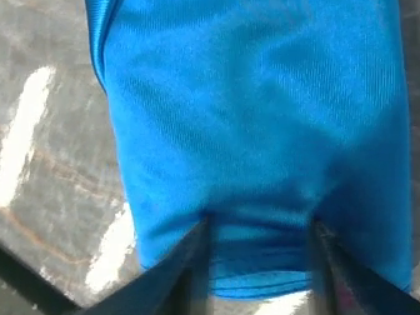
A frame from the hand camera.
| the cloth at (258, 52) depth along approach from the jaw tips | 2.5 cm. |
